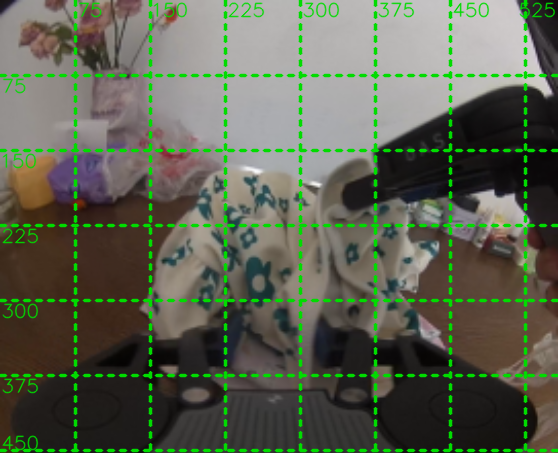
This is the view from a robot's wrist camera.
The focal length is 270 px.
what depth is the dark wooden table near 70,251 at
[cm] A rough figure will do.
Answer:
26
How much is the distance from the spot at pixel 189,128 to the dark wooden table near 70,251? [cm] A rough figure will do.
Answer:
41
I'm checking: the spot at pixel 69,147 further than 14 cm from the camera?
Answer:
Yes.
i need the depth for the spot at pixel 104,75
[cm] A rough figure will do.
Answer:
43
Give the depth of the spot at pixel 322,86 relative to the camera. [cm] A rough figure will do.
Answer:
50
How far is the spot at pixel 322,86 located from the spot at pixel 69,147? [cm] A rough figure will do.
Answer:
49
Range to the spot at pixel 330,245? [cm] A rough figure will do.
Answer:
15
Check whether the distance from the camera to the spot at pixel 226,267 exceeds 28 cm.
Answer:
No.
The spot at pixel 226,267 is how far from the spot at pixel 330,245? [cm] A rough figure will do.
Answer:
6
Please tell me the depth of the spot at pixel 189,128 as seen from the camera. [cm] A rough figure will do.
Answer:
57
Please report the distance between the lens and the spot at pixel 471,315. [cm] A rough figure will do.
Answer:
28
